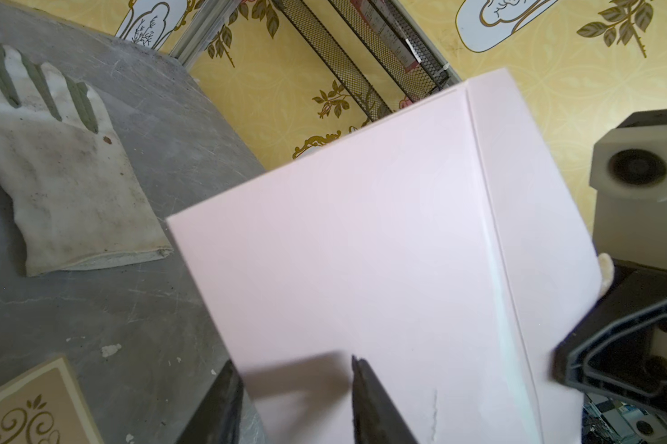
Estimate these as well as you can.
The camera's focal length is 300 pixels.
Input: Relative to the gripper, how far over to the left or right is the soiled cream glove at (39, 124), in metres? Answer in JSON. Use signs: + is left.
Output: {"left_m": 0.246}
Input: Estimate how far the envelope at (405, 251) sits to the left or right of the gripper tips. I need it in metres. Answer in JSON. Use signs: + is left.
Output: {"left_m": -0.037}
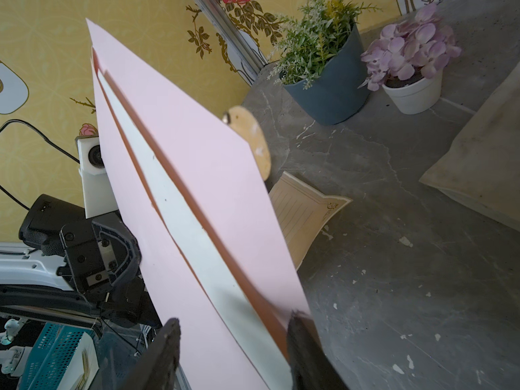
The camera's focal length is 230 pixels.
Input: Relative to the gripper, how far over to the left or right is the lined beige sheet at (304, 209), in metres? Answer in JSON. Use signs: + is left.
Output: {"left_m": -0.131}
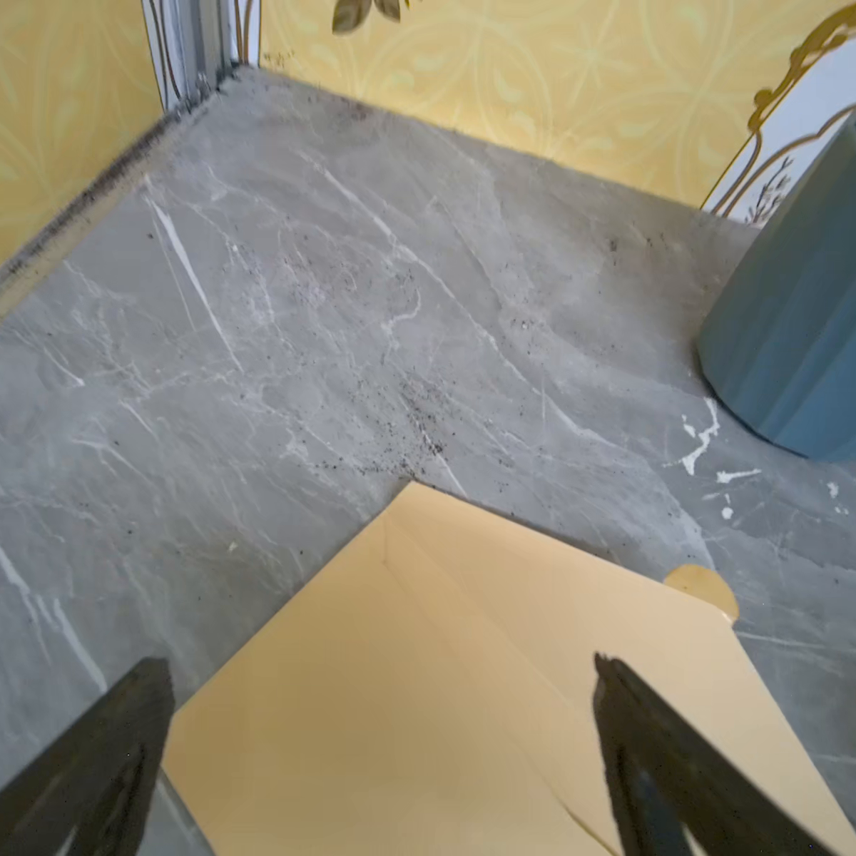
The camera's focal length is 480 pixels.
Input: Relative to the gripper, how far over to the left or right is the envelope at (394, 726), in metres? Answer in JSON. Use signs: + is left.
Output: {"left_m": -0.007}
